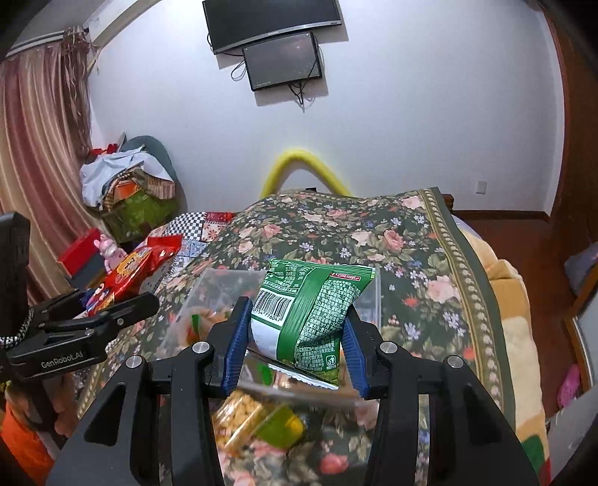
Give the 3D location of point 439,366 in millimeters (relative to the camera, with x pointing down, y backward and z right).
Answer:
(43, -64, 54)

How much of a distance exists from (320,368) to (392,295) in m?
0.261

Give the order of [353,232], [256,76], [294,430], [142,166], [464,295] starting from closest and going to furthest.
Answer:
[294,430]
[464,295]
[353,232]
[256,76]
[142,166]

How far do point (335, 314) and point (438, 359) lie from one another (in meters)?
0.222

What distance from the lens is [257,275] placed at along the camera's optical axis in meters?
0.319

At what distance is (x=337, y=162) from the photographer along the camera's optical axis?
51.30 inches

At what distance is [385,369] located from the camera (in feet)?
0.219

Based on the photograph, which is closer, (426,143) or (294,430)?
(294,430)

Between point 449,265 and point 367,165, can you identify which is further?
point 367,165

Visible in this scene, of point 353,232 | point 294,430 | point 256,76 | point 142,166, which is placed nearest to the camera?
point 294,430

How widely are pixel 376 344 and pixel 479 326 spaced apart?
26.7 centimetres

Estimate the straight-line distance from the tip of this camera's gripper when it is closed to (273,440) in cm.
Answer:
16.0

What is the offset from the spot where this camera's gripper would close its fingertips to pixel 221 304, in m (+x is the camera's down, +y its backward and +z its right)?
(0.057, -0.233, -0.118)

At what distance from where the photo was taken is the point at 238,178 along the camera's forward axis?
4.849 ft

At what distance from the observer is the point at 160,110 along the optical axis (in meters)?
1.224

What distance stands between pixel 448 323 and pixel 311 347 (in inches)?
10.11

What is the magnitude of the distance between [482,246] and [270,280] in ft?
1.398

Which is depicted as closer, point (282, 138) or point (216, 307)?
point (216, 307)

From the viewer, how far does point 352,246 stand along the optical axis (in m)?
0.443

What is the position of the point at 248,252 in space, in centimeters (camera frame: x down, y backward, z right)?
(0.8, -45.9, -8.7)

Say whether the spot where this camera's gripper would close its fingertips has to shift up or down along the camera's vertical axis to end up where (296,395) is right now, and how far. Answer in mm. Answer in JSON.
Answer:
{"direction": "down", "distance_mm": 93}

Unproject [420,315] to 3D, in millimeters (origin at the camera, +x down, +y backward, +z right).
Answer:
(94, -278, 179)

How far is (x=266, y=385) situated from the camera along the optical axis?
7.62 inches

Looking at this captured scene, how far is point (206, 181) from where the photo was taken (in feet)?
5.006

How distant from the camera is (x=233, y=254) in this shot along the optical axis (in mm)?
467

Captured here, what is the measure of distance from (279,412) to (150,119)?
73.27 inches

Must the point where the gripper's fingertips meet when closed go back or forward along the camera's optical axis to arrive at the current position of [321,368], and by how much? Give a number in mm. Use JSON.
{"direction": "back", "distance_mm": 30}
